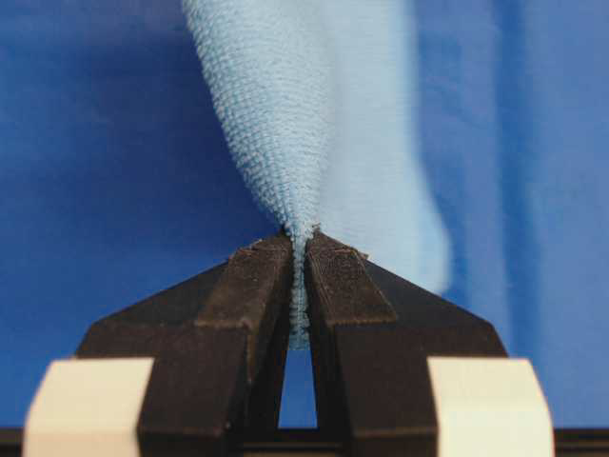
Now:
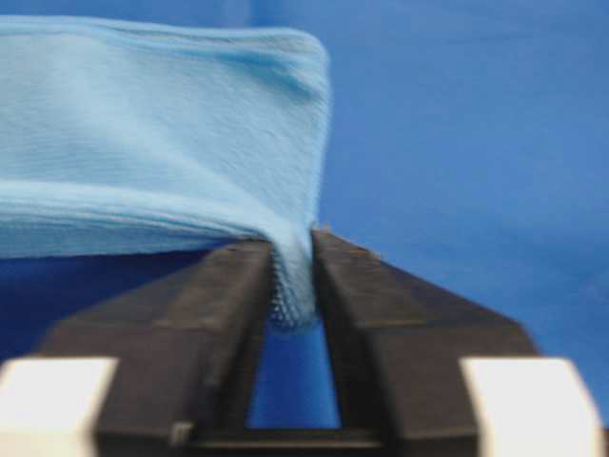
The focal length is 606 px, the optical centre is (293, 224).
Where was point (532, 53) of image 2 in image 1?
out of view
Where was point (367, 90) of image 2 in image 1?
out of view
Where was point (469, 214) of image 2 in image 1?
out of view
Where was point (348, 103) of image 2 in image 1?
out of view
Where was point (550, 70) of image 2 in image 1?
out of view
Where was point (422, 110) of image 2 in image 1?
out of view
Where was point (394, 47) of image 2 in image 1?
out of view
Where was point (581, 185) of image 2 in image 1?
out of view
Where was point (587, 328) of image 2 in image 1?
out of view
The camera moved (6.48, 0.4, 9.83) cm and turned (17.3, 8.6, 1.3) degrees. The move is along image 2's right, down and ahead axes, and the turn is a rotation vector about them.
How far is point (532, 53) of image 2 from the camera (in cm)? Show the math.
Same point in image 1: out of view, so can't triangulate
Depth by eye: about 26.7 cm
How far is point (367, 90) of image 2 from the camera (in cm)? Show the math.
Same point in image 1: out of view, so can't triangulate
Depth by eye: about 25.0 cm
